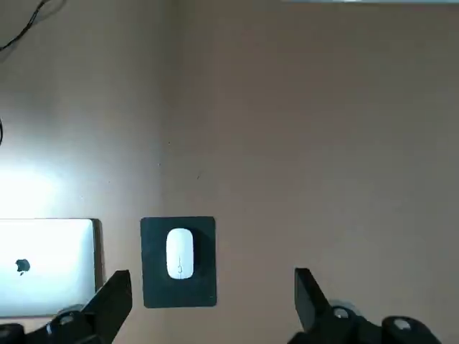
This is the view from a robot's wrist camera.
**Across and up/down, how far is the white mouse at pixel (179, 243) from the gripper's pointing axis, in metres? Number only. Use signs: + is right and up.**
[-0.099, -0.141]

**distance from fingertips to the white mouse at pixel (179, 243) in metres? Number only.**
0.447

